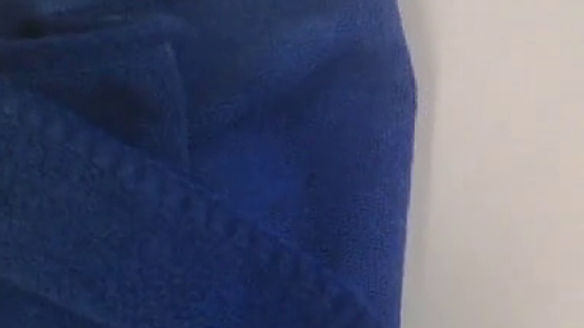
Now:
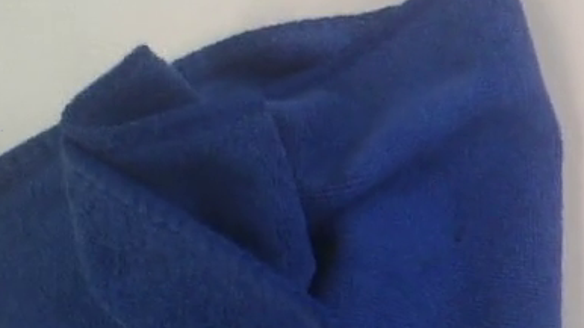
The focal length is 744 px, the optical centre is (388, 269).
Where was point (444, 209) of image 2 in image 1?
[291, 153]
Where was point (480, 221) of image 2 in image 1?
[328, 169]
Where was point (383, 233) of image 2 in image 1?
[225, 173]
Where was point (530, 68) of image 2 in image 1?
[389, 17]
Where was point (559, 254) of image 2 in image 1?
[404, 210]
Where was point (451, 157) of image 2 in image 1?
[303, 101]
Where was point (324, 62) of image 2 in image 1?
out of view
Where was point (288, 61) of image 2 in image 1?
out of view
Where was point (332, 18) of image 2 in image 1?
out of view
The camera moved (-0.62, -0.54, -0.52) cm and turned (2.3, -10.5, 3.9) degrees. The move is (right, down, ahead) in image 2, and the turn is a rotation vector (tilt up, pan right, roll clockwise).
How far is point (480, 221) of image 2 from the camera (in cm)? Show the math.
In image 1: (328, 169)
Lens distortion: small
Without the rotation = (328, 169) rotated by (-2.3, 10.5, -3.9) degrees = (459, 199)
Shift in y = 199 - 221 = -22 px
Pixels from centre = 199 - 269 = -70 px
Depth = (focal length * move down - pixels from centre * move ahead) / shift = (744 * (-0.54) - (-70) * (-0.52)) / (-22) = (-401.76 - 36.4) / (-22) = -438.16 / (-22) = 19.9 cm
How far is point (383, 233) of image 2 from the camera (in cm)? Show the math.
In image 1: (225, 173)
Lens distortion: small
Without the rotation = (225, 173) rotated by (-2.3, 10.5, -3.9) degrees = (359, 212)
Shift in x = 359 - 383 = -24 px
Pixels from centre = 359 - 388 = -29 px
Depth = (focal length * move right - pixels from centre * move ahead) / shift = (744 * (-0.62) - (-29) * (-0.52)) / (-24) = (-461.28 - 15.08) / (-24) = -476.36 / (-24) = 19.8 cm
